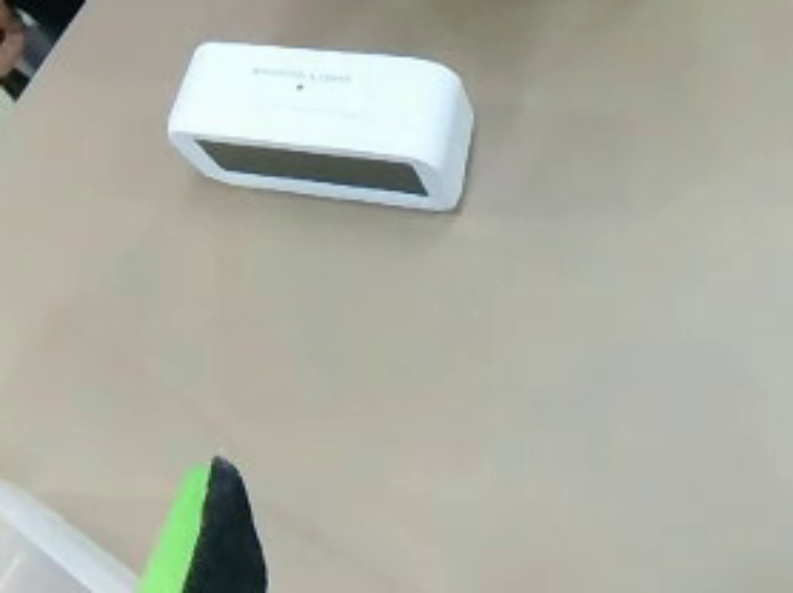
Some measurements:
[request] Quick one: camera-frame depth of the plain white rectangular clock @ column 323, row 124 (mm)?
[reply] 449
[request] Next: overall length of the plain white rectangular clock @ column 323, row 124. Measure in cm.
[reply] 13.8
